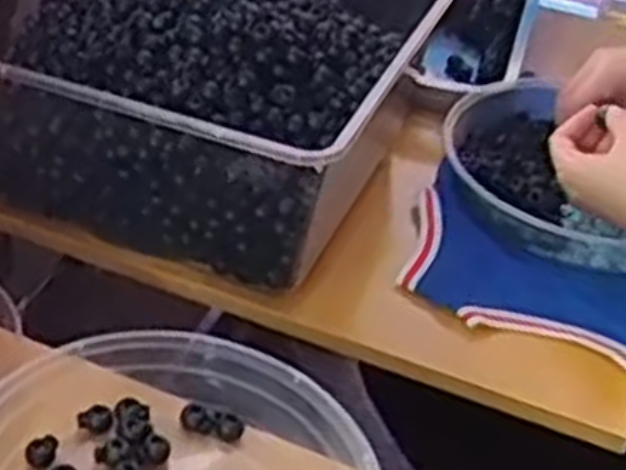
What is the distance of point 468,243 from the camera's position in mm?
856

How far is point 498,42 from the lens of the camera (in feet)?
3.723

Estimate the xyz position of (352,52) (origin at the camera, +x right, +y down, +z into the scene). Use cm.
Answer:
(2.7, -13.1, 80.8)

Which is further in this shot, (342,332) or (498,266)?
(498,266)

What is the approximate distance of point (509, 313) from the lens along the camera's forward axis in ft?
2.608

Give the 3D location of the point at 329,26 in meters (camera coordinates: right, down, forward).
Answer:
(0.011, -0.151, 0.812)

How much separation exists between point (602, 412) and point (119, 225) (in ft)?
1.130

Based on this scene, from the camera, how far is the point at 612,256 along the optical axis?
0.842 metres

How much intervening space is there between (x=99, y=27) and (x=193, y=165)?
168mm

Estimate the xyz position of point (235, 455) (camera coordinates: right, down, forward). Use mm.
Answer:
(-43, 119, 607)

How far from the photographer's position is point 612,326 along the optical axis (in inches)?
31.26

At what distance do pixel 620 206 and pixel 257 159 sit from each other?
27.9cm

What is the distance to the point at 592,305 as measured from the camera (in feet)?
2.670

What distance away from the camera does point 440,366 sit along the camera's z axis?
29.66 inches

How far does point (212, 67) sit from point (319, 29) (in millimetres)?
94

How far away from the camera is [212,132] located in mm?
677

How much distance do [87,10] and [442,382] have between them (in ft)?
1.254

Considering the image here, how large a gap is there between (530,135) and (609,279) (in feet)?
0.570

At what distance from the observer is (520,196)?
2.941 ft
